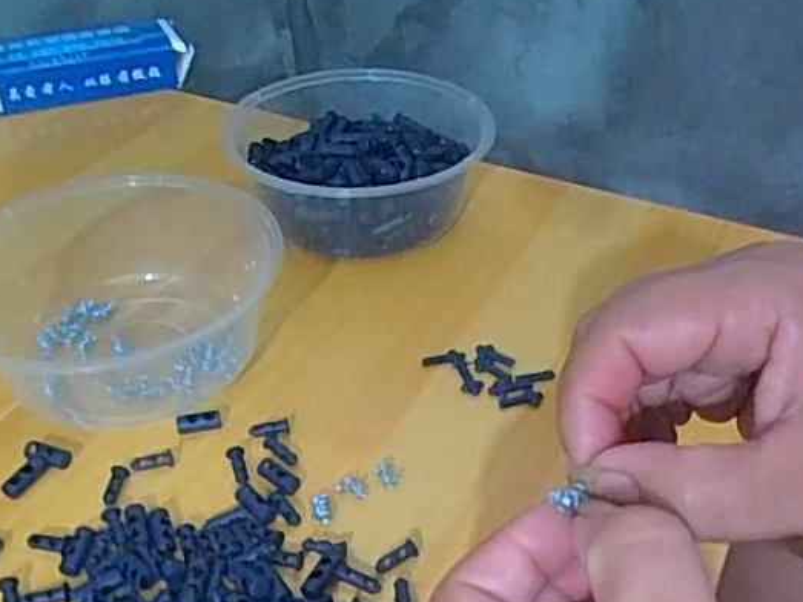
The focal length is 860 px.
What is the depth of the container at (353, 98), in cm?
48.2
